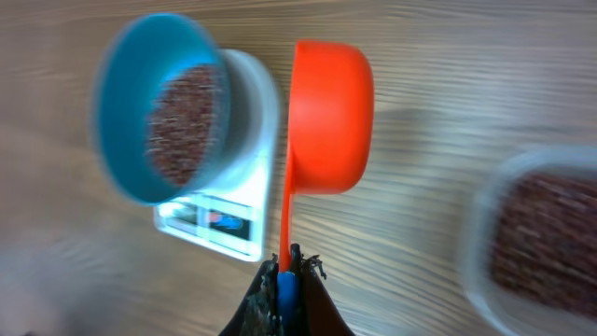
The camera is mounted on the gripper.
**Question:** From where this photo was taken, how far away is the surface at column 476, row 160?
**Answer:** 24.3 centimeters.

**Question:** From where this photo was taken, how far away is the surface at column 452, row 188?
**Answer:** 25.0 centimeters.

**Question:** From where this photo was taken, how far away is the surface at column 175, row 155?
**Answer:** 31.2 centimeters.

